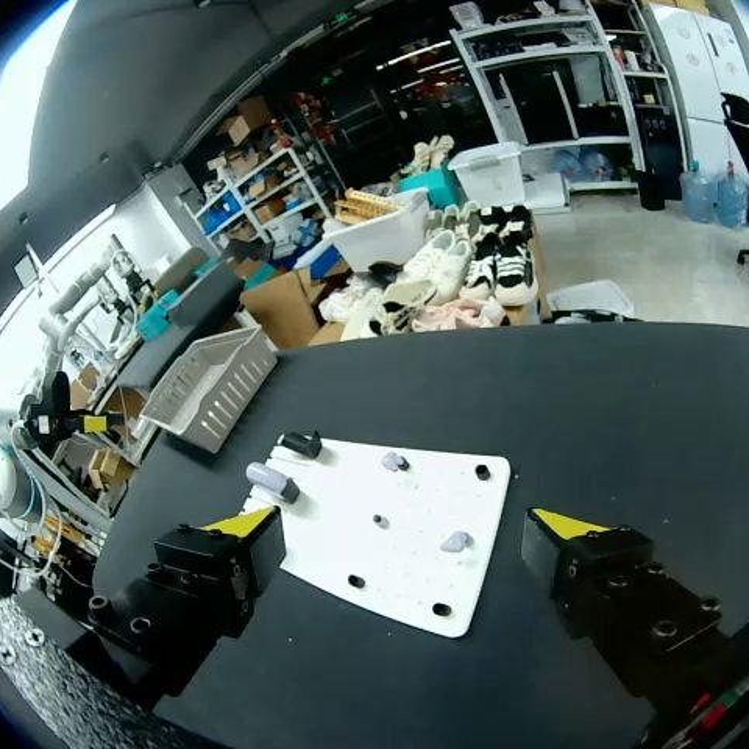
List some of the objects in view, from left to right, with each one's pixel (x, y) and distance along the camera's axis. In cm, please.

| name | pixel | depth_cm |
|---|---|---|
| white plastic basket | [203, 394] | 66.8 |
| grey plastic peg | [262, 475] | 32.3 |
| cardboard box | [273, 208] | 333.1 |
| cardboard box | [281, 306] | 161.3 |
| white plastic bin | [394, 237] | 114.4 |
| white sneaker | [400, 303] | 82.3 |
| white pegboard | [408, 537] | 26.4 |
| white sneaker | [448, 275] | 92.0 |
| white plastic bin | [490, 175] | 108.2 |

